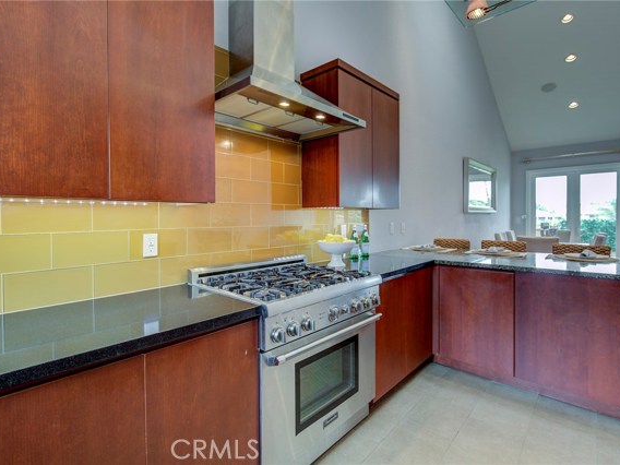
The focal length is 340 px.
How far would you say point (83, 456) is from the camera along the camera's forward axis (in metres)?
0.92

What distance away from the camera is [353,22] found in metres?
2.94

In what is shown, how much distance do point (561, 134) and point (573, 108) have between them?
0.77m

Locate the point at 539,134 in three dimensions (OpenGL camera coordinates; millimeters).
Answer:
(4491, 1914, -6798)

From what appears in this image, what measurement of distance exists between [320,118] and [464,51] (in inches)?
174

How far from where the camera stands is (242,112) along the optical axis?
1.80 m

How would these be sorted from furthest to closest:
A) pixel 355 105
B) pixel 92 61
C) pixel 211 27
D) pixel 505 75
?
1. pixel 505 75
2. pixel 355 105
3. pixel 211 27
4. pixel 92 61

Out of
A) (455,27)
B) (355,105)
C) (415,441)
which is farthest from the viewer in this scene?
(455,27)

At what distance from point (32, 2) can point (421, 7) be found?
4.14 metres

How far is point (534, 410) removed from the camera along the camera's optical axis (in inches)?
85.1

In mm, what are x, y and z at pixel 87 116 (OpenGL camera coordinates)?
(-722, 377, -1092)

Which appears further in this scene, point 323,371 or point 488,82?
point 488,82

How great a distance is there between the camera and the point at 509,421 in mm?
2054

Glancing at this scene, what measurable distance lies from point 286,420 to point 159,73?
1.50 metres

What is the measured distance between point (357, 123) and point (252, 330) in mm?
1321

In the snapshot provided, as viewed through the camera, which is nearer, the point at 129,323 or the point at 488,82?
the point at 129,323

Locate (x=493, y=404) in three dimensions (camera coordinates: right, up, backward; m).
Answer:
(1.18, -1.11, -2.23)

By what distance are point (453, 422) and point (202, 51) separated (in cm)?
237

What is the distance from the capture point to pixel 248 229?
2.08 metres

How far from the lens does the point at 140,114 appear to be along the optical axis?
1222mm

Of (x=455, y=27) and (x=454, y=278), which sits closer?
(x=454, y=278)

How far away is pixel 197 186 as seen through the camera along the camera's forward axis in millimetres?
1405

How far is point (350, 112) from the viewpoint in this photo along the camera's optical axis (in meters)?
2.23
